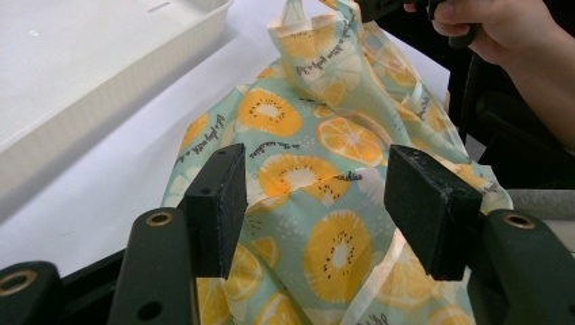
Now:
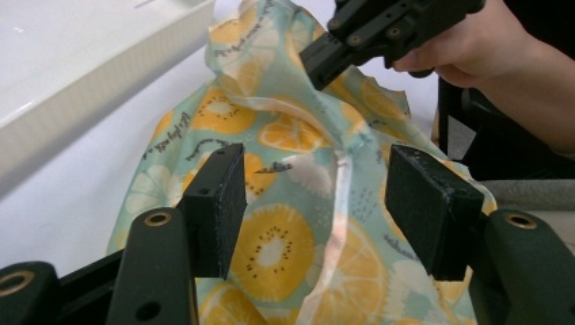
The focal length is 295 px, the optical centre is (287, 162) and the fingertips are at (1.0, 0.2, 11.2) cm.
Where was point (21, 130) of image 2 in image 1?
[32, 144]
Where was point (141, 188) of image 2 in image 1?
[180, 191]
